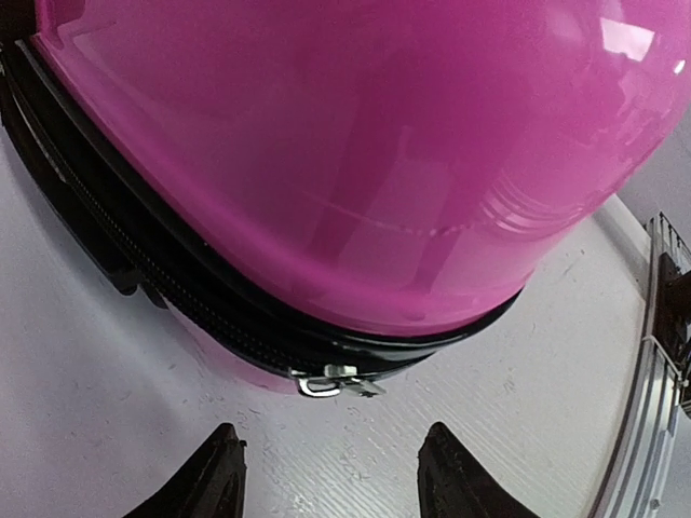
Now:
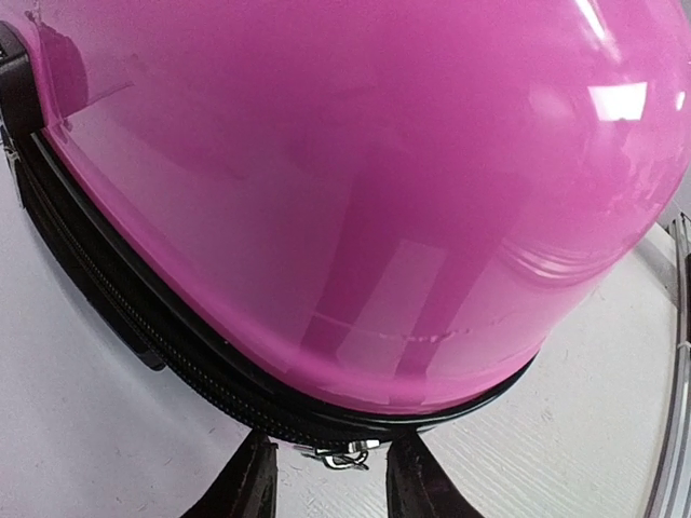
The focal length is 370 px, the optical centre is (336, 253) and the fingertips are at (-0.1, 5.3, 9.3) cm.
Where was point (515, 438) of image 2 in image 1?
[476, 403]
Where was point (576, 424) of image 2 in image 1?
[537, 398]
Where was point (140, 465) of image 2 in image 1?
[98, 399]
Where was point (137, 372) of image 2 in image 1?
[102, 301]
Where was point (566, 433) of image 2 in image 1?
[526, 406]
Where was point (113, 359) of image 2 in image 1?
[78, 286]
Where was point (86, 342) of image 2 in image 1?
[53, 268]
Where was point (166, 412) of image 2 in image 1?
[128, 345]
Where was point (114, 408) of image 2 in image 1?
[76, 338]
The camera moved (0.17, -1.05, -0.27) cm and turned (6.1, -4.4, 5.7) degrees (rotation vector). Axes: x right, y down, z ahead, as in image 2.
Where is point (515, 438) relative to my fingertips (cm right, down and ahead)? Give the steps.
Match in image 1: (476, 403)
Lens distortion: too large to triangulate
Depth by eye ≈ 20.7 cm
Right of the camera ≈ 12.0 cm
Down from the camera ≈ 12.5 cm
From the fingertips = (right, down, depth) − fingertips = (12.0, 12.5, 20.7) − (-0.1, 5.3, 9.3) = (12.1, 7.2, 11.4) cm
Between the fingers? no
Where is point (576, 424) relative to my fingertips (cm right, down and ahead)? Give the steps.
Match in image 1: (537, 398)
Lens distortion: too large to triangulate
Depth by eye ≈ 21.7 cm
Right of the camera ≈ 18.0 cm
Down from the camera ≈ 12.9 cm
From the fingertips = (right, down, depth) − fingertips = (18.0, 12.9, 21.7) − (-0.1, 5.3, 9.3) = (18.1, 7.6, 12.4) cm
Between the fingers? no
